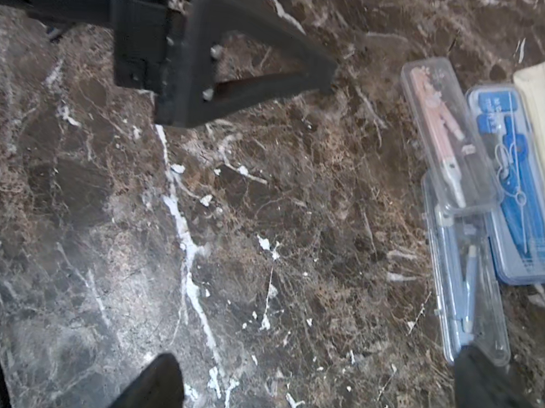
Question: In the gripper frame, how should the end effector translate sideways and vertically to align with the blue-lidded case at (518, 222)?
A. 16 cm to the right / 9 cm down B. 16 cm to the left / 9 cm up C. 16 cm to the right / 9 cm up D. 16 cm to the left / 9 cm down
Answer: A

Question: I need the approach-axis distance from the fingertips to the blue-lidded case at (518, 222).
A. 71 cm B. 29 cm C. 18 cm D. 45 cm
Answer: C

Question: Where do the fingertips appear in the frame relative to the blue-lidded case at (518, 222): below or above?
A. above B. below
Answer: B

